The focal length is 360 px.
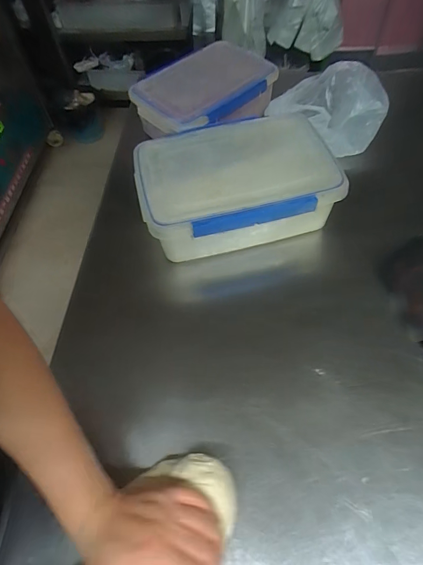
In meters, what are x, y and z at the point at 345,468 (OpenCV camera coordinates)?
(0.157, 0.218, 0.425)

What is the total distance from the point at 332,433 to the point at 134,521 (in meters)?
0.252

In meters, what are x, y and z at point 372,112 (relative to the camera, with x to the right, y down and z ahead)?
(0.294, -0.308, 0.659)

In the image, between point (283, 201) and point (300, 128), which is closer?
point (283, 201)

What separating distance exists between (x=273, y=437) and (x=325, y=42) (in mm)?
1739

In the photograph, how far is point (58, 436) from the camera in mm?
330

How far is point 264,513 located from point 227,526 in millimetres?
79

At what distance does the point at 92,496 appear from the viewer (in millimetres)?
334

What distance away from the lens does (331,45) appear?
5.283ft

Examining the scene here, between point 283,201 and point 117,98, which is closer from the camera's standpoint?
point 283,201

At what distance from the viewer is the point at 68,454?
0.332 meters

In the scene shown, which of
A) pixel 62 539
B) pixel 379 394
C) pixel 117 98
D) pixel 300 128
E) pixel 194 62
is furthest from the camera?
pixel 117 98

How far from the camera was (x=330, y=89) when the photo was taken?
2.310 ft

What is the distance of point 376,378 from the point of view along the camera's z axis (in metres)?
0.482

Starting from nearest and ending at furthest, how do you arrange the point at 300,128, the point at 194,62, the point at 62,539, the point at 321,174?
the point at 62,539 → the point at 321,174 → the point at 300,128 → the point at 194,62

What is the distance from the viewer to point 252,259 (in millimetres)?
632

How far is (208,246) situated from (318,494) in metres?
0.358

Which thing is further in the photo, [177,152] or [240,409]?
[177,152]

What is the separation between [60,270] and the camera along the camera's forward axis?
2211mm

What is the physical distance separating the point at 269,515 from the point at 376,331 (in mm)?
278

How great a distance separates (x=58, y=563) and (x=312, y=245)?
0.549 metres

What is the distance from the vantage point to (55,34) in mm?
1925

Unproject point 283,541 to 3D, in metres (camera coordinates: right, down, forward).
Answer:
(0.078, 0.277, 0.387)
